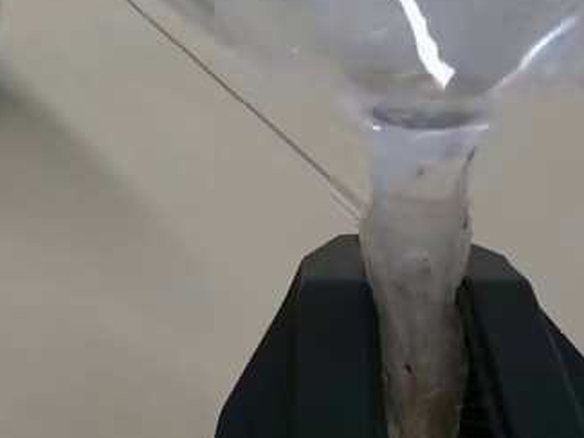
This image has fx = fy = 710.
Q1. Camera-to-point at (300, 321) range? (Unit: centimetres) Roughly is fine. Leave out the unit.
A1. 7

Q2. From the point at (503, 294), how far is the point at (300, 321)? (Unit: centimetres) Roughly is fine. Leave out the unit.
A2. 2

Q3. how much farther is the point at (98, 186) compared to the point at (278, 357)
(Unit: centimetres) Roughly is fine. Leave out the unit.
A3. 21

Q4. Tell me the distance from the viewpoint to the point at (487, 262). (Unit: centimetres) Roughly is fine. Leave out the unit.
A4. 8

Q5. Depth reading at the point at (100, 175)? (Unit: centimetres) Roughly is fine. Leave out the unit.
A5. 28

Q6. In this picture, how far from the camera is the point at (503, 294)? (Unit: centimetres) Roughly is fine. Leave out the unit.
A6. 7

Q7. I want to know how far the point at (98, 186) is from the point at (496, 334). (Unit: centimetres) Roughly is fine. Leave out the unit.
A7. 23

